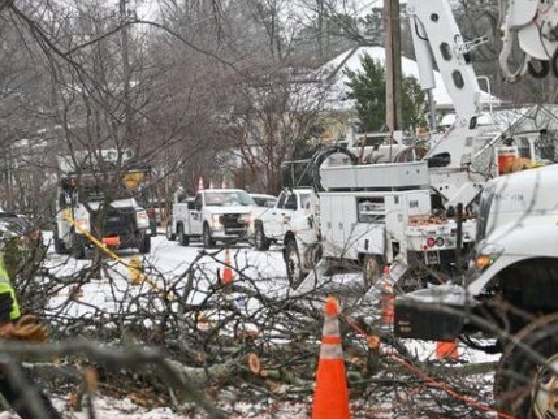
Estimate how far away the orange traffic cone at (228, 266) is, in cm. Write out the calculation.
Edge pixels: (227, 248), (227, 284)
Actual size ≈ 34.1 cm
Size in the image = 284 − 248 = 36 px
Focal length ≈ 1860 px
Depth = focal length × actual size ÷ size in the image = 1860 × 34.1 ÷ 36 = 1761.8 cm
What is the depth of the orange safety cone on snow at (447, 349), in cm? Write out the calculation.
Edge pixels: (434, 350), (458, 350)
Actual size ≈ 17.7 cm
Size in the image = 458 − 434 = 24 px
Depth = focal length × actual size ÷ size in the image = 1860 × 17.7 ÷ 24 = 1371.8 cm
